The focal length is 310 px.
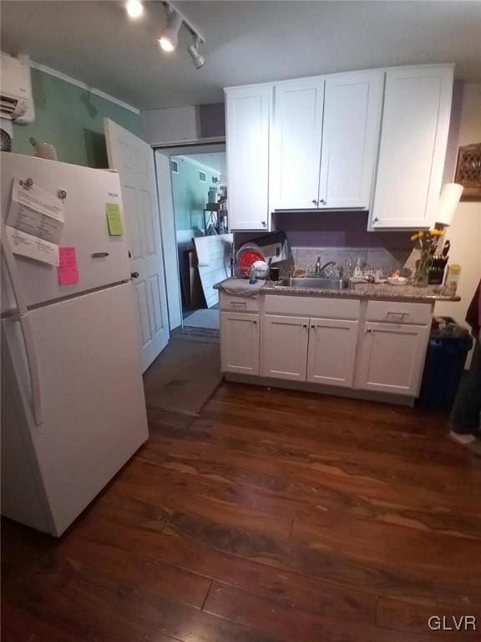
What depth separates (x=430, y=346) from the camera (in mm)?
2209

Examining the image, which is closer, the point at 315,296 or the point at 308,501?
the point at 308,501

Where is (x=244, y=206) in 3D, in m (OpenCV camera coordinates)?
(0.03, -0.95, 2.56)

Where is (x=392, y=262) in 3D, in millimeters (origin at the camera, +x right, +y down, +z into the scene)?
(1304, -499, 2633)

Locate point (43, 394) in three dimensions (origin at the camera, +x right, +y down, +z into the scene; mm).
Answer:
(-796, 296, 1238)

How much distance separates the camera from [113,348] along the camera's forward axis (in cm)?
162

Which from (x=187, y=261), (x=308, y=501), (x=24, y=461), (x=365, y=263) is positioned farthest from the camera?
(x=187, y=261)

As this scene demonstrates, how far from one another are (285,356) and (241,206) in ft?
4.27

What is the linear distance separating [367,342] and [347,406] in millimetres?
535

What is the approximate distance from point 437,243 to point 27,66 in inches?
123

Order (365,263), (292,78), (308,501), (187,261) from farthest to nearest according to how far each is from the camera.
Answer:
(187,261) → (365,263) → (292,78) → (308,501)

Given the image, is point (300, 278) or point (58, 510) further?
point (300, 278)

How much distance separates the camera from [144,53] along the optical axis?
6.15 ft

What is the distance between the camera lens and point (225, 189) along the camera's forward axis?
20.1 feet

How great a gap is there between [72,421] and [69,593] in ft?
2.14

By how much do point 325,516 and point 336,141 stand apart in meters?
2.40

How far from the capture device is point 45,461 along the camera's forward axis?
1.26 meters

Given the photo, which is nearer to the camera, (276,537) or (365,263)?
(276,537)

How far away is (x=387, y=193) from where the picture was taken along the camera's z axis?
2244 millimetres

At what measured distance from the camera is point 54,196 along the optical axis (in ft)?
4.02

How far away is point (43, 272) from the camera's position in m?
1.21

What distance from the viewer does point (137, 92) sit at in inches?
97.8

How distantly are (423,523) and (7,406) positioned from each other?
75.2 inches
